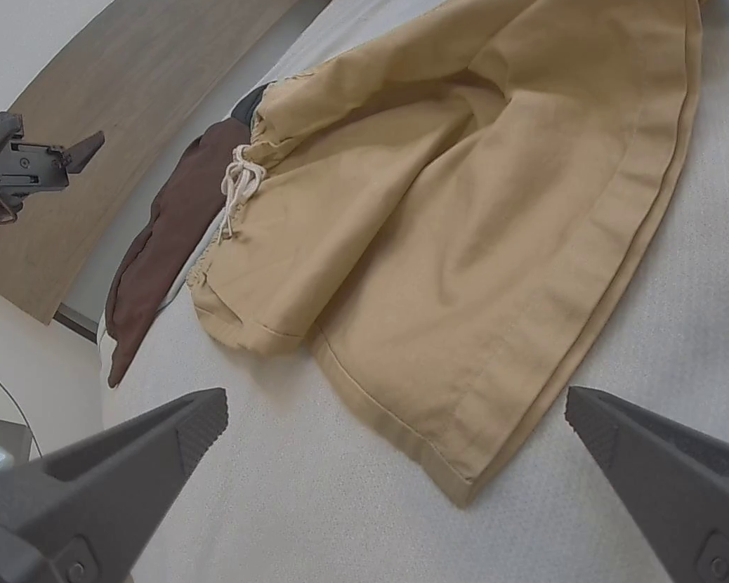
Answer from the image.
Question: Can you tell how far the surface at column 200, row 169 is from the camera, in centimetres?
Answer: About 50.4 centimetres.

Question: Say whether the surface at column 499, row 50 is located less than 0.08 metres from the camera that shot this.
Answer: no

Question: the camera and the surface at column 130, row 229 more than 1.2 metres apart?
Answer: no

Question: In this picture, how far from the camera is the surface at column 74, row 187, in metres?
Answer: I'd estimate 0.747 metres.

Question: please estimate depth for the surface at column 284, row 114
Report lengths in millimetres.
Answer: 297 millimetres or so.

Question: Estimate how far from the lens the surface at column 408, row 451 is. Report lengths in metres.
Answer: 0.136 metres.

